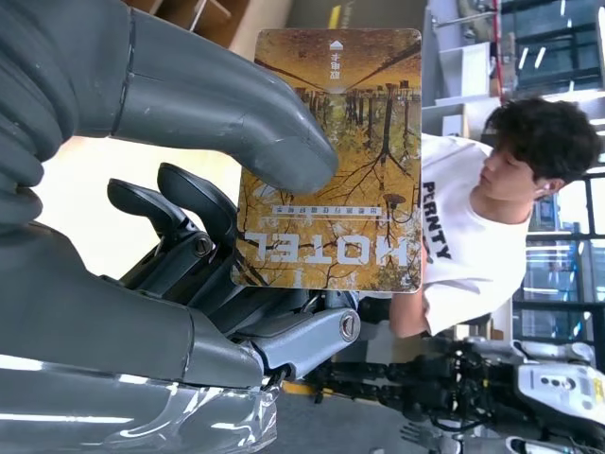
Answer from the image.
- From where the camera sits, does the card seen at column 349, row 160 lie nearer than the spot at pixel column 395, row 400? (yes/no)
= Yes
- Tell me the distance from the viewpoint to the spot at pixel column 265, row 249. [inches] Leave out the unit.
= 4.8
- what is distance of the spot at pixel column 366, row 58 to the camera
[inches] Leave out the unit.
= 4.9
